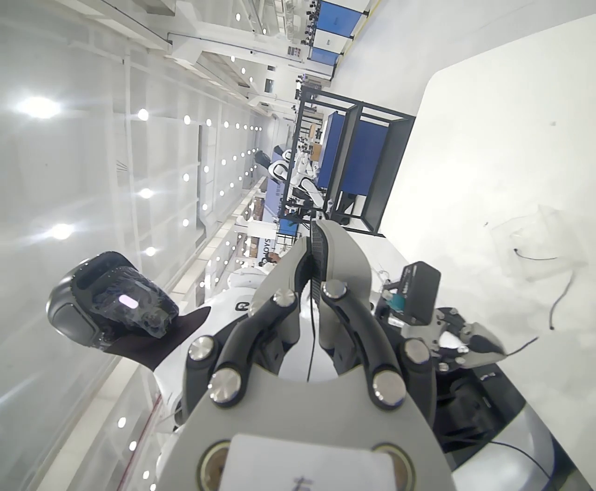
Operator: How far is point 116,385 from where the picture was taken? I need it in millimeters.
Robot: 3046 mm
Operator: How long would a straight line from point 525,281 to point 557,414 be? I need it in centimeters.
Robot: 18.2 cm
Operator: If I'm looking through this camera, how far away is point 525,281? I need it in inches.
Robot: 13.9 in
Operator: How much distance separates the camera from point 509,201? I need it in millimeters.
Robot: 408 mm
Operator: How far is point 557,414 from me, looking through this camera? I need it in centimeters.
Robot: 27.8 cm
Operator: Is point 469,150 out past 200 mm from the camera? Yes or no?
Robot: yes
